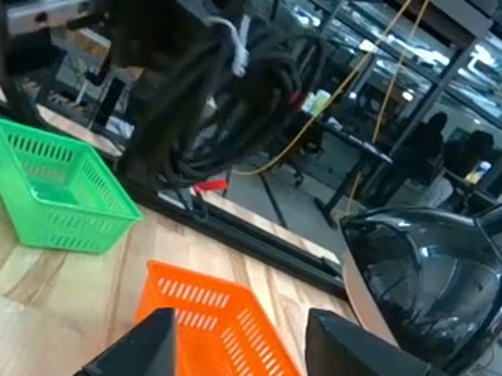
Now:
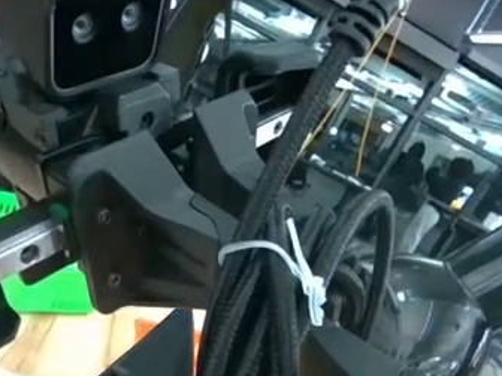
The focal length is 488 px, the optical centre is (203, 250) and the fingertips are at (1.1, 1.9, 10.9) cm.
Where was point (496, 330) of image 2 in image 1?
out of view
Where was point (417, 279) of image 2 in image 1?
[443, 235]
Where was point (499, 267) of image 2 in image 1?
out of view
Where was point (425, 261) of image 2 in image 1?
[451, 217]
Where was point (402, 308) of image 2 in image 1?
[425, 264]
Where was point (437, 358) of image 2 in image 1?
[455, 318]
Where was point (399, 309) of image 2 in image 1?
[422, 265]
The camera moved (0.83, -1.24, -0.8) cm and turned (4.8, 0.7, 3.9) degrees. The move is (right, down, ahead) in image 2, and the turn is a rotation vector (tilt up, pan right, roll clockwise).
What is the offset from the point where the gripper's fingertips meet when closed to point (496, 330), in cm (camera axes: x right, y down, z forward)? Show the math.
Match in image 1: out of view, so can't triangulate
Estimated depth ≈ 29.4 cm
Right of the camera ≈ 17.9 cm
Down from the camera ≈ 4.9 cm
Offset = (right, down, depth) − fingertips = (17.9, 4.9, 29.4) − (1.1, 1.9, 10.9) = (16.8, 3.0, 18.5) cm
Between the fingers? no
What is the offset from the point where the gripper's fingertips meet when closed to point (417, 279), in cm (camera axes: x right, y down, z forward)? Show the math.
Match in image 1: (443, 235)
Lens distortion: small
With the camera's turn undone = (443, 235) rotated by (-4.8, -0.7, -3.9) degrees = (435, 260)
Disparity in y = 260 − 279 = -19 px
Pixels from centre = 260 − 250 = 10 px
Depth = (focal length × move down − pixels from centre × move ahead) ÷ disparity = (488 × (-1.24) − 10 × (-0.8)) ÷ (-19) = (-605.12 − (-8)) ÷ (-19) = -597.12 ÷ (-19) = 31.4 cm
Right of the camera = (x − centre x) × depth ÷ focal length = (417 − 203) × 31.4 ÷ 488 = 13.8 cm
Down from the camera = (y − centre y) × depth ÷ focal length = (279 − 250) × 31.4 ÷ 488 = 1.9 cm
Offset = (right, down, depth) − fingertips = (13.8, 1.9, 31.4) − (1.1, 1.9, 10.9) = (12.7, 0.0, 20.5) cm
Between the fingers? no
